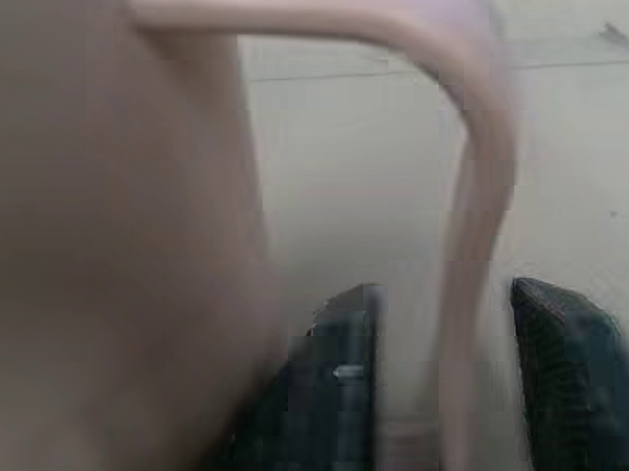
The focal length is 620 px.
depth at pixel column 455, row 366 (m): 0.079
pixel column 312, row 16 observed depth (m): 0.055
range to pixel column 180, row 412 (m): 0.072
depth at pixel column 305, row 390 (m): 0.066
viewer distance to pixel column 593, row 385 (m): 0.065
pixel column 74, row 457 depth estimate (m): 0.065
